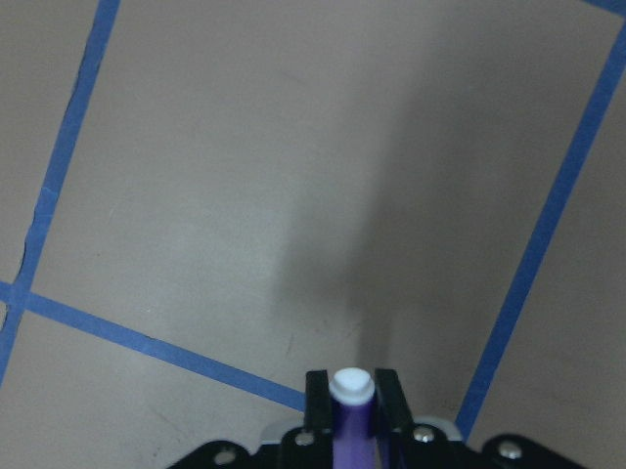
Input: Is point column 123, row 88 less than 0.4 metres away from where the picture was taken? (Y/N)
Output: Y.
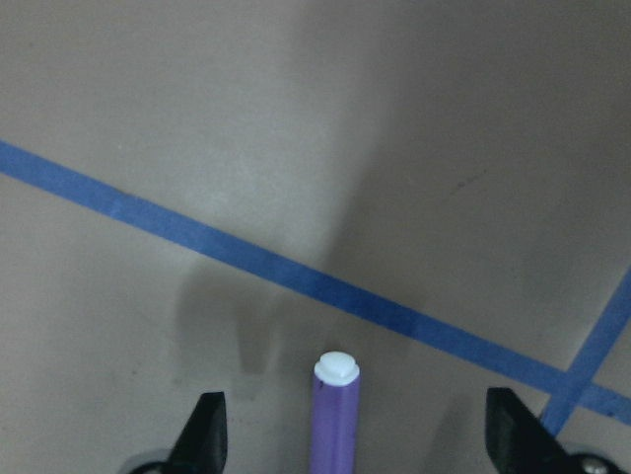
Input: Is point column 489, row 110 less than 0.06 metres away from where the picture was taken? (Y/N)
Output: N.
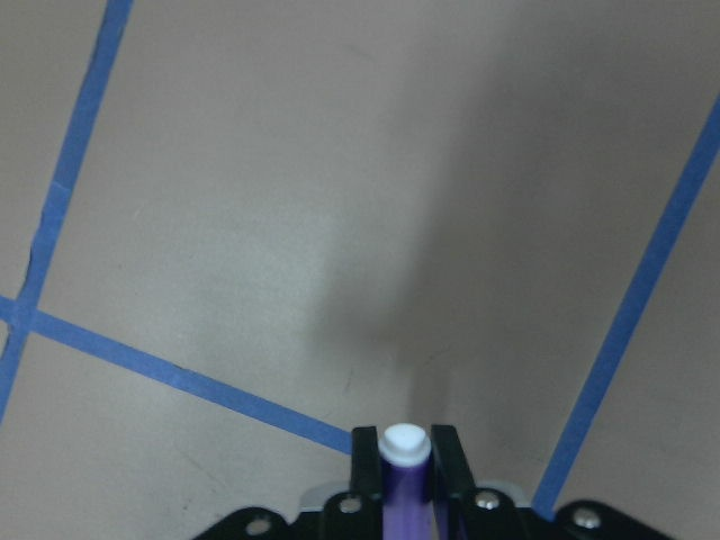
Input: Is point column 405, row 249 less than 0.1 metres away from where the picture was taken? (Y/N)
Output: N.
